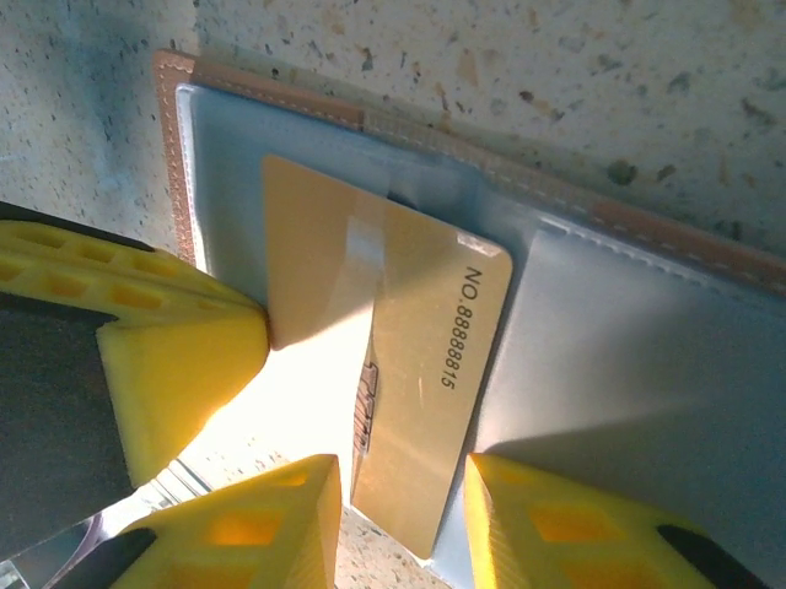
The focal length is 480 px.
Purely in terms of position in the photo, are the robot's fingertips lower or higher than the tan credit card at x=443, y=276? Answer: lower
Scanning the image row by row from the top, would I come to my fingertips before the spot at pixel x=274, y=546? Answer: yes
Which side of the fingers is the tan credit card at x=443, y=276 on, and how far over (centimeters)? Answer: 0.7 centimetres right
